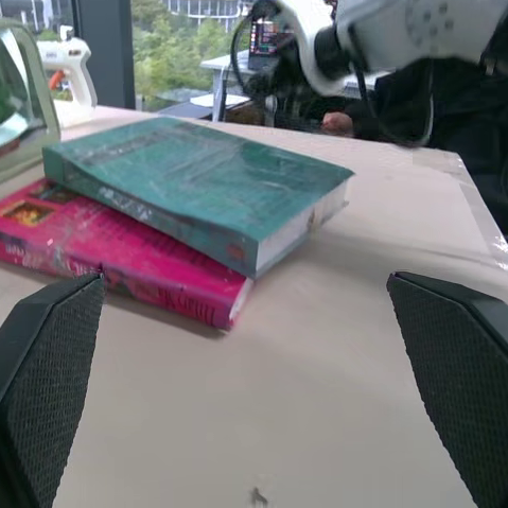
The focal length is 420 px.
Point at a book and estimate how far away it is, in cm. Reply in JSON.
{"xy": [241, 199], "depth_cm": 31.7}
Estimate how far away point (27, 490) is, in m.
0.061
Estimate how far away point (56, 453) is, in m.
0.071
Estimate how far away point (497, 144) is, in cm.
76.4
